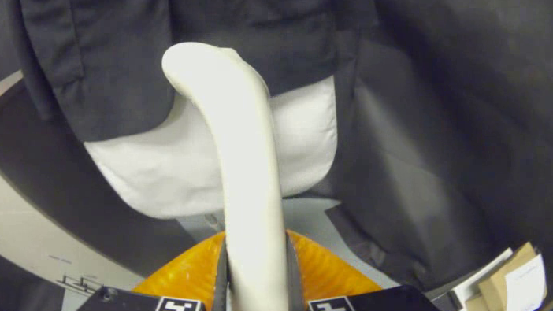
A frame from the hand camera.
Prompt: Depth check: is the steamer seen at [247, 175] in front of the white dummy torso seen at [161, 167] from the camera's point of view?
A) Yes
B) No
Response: A) Yes

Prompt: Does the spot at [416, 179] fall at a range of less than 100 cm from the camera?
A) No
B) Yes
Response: B) Yes

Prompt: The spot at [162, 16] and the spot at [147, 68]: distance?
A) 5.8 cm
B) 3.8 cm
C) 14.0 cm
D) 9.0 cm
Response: A) 5.8 cm

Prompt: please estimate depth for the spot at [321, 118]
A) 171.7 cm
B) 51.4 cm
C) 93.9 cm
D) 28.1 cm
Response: D) 28.1 cm

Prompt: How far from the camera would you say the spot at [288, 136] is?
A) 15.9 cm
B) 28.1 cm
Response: B) 28.1 cm

